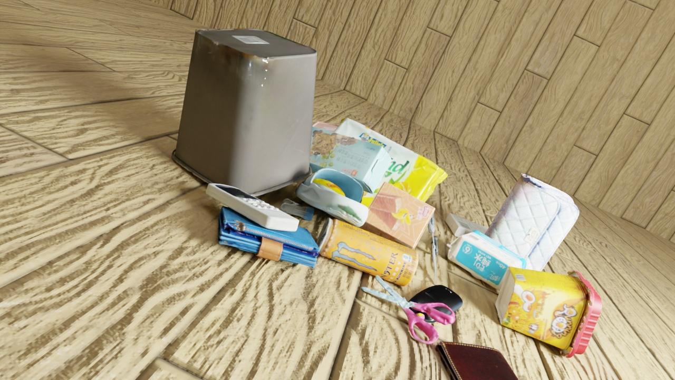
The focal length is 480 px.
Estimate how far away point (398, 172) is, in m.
0.917
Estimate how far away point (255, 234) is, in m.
0.635
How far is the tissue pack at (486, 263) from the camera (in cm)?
90.7
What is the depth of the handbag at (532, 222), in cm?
99.3
